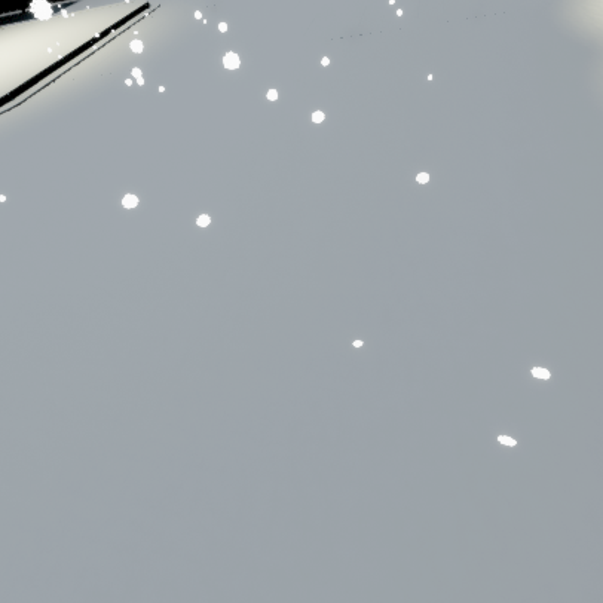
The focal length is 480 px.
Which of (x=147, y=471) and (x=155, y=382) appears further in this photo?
(x=155, y=382)

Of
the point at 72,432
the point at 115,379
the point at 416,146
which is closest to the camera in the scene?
the point at 72,432

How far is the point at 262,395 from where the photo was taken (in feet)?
13.8

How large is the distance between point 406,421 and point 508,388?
85cm

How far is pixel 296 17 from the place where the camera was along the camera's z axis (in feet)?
43.1

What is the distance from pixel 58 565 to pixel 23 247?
4960mm

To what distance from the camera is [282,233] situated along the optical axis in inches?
231

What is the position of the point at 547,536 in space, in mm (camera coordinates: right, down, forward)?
(1536, 1462, 3031)

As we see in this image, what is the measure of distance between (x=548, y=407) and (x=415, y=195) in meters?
3.14

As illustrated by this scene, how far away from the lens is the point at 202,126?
8.83m

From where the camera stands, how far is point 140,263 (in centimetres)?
606

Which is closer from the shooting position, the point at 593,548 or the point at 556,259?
the point at 593,548

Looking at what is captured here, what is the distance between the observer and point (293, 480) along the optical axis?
362 cm

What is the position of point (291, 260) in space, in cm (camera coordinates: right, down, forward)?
(-11, -48, 545)

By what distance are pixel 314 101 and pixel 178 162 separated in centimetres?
274

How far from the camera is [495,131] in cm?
655

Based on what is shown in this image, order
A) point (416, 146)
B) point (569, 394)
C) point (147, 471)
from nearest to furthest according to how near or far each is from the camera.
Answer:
point (569, 394), point (147, 471), point (416, 146)

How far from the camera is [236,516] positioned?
11.6 ft

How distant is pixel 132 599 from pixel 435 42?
10.4 metres

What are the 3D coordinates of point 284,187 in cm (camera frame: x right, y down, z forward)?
(-24, -162, 664)

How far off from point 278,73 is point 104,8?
14.1 m

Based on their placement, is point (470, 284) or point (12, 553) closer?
point (12, 553)

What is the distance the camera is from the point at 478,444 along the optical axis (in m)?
3.52
